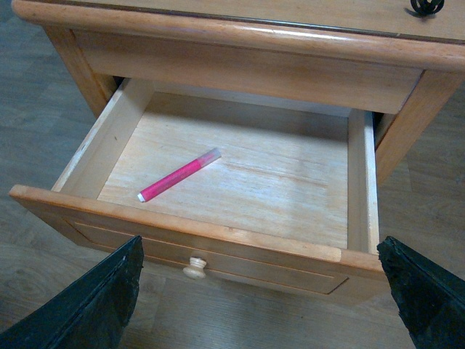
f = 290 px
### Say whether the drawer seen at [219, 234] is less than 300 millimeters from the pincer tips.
yes

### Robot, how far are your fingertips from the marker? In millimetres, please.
311 millimeters

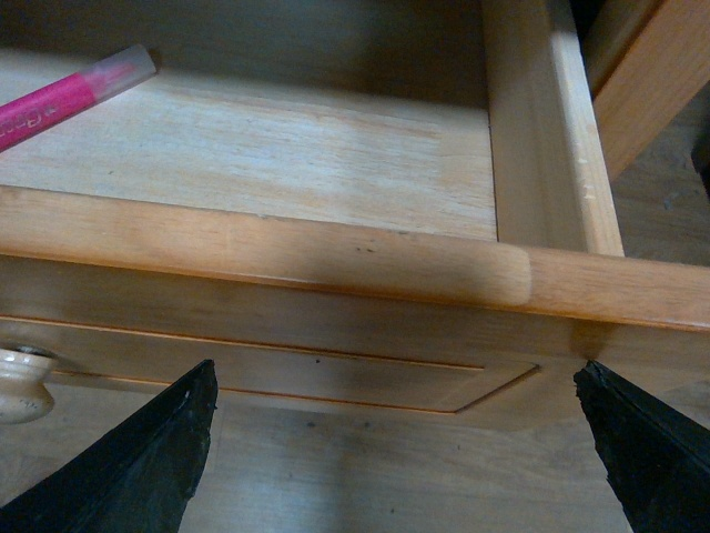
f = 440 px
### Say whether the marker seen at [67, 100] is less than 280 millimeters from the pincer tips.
yes

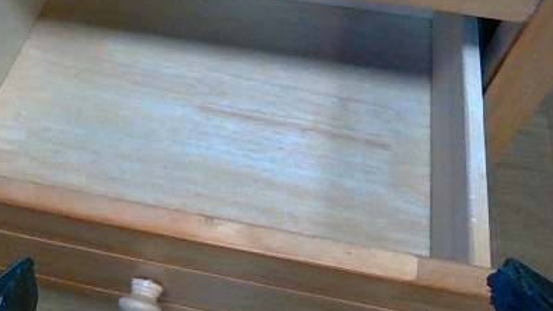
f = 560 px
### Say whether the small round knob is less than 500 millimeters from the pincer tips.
yes

